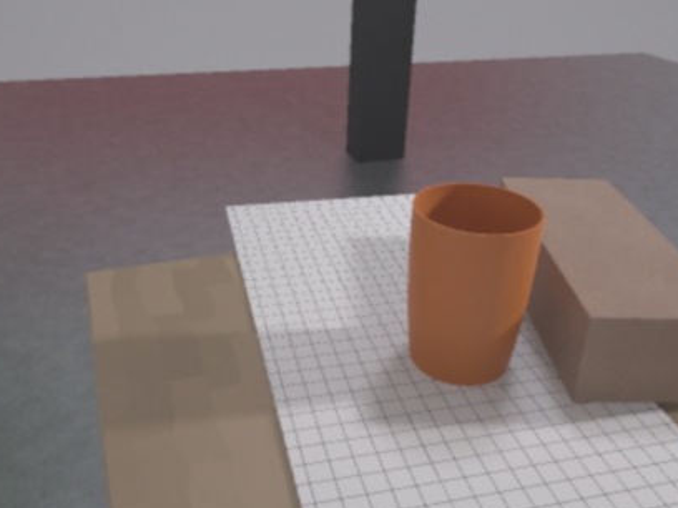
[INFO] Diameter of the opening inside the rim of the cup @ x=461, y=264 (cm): 8.8 cm
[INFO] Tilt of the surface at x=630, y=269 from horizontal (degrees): 0°
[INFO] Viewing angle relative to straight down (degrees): 62°
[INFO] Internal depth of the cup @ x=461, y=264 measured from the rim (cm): 12.4 cm
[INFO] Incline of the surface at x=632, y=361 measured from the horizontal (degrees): 90°
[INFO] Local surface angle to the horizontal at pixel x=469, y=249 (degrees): 90°
